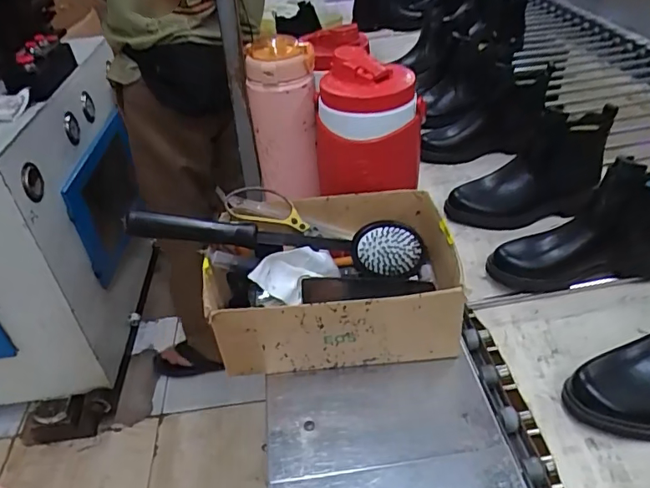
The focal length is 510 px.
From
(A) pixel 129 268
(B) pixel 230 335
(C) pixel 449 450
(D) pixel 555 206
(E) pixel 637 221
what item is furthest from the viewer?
(A) pixel 129 268

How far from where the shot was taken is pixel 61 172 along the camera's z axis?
3.854 feet

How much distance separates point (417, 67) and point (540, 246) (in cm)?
75.9

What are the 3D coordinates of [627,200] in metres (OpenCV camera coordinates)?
(0.363, -0.053, 0.607)

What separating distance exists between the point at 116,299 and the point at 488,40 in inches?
47.77

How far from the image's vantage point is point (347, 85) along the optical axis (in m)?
0.644

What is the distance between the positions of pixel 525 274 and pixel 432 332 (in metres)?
0.209

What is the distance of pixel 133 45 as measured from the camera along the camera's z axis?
1.069 m

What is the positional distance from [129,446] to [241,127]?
0.941 m

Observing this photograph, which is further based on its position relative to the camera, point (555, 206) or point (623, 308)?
point (555, 206)

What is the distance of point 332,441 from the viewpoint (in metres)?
0.506

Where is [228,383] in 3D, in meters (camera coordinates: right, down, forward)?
(-0.265, 0.382, 1.392)

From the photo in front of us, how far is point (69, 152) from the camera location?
1273mm

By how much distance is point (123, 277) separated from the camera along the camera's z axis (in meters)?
1.574

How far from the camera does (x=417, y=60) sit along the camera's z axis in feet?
4.140

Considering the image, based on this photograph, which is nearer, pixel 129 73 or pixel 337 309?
pixel 337 309

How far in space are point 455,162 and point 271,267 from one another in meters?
0.525

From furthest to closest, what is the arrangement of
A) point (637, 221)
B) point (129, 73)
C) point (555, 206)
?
point (129, 73), point (555, 206), point (637, 221)

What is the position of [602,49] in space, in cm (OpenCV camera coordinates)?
(78.0, -54.5, 142.4)

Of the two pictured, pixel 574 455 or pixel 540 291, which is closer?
pixel 574 455

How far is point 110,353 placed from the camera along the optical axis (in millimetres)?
1443

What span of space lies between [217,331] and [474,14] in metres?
1.188

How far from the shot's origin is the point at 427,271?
0.630 m
